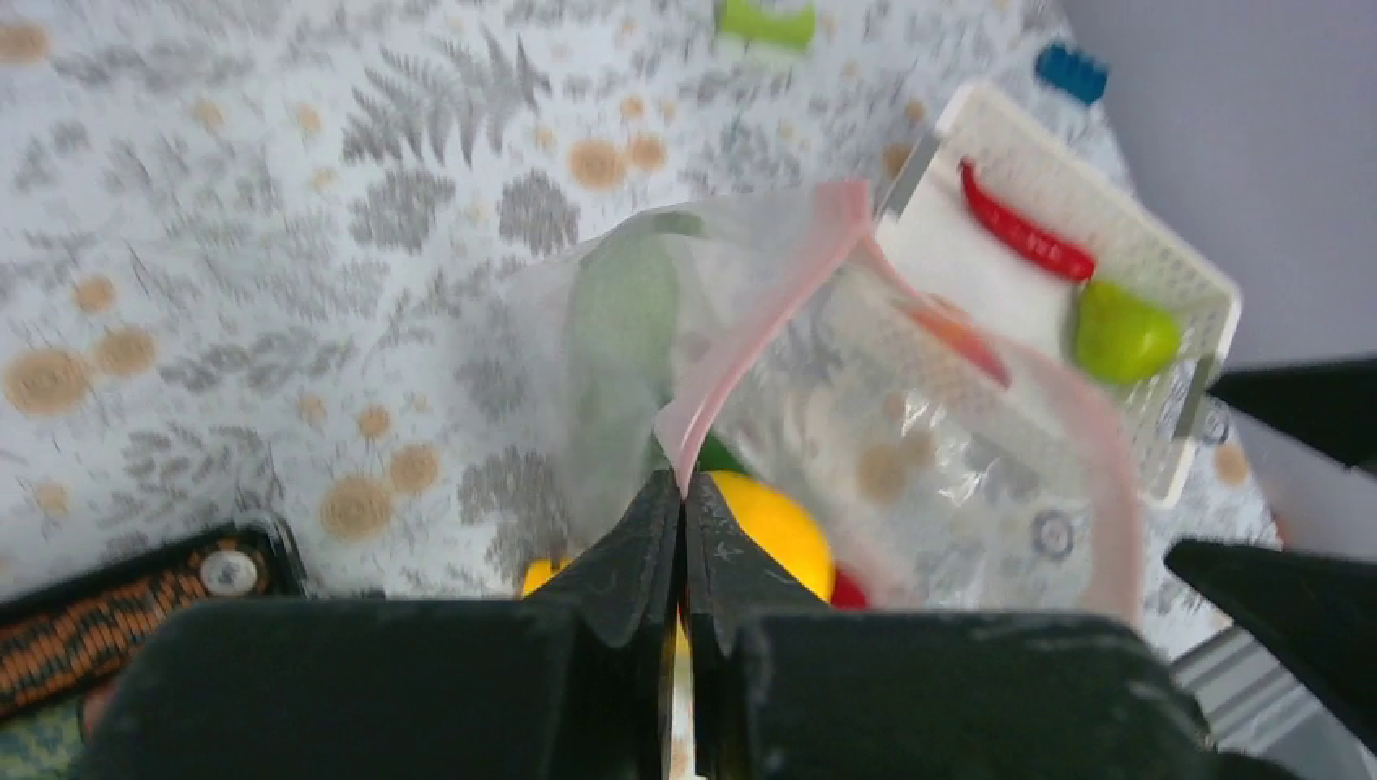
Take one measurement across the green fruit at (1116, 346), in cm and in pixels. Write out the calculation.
Physical size ≈ 7.0 cm
Opposite edges: (1100, 379), (1140, 299)
Size in pixels = sqrt((1140 - 1100)^2 + (379 - 299)^2) = 89 px
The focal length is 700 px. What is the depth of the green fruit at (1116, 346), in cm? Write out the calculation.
Distance = focal length * physical size / size in pixels = 700 * 7.0 / 89 = 55.1 cm
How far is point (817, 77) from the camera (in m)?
0.58
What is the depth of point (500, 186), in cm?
49.0
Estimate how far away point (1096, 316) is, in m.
0.57
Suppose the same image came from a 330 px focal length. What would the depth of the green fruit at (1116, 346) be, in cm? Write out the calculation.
Distance = focal length * physical size / size in pixels = 330 * 7.0 / 89 = 26.0 cm
